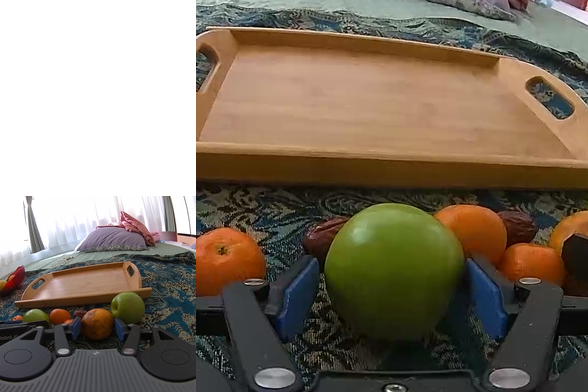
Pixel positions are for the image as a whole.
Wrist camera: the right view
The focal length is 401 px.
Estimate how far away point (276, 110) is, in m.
0.292
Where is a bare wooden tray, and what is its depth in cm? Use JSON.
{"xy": [370, 166], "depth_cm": 23.0}
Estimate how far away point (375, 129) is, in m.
0.294
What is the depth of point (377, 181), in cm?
23.8
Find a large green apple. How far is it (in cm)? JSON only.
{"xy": [394, 273], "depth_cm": 13.7}
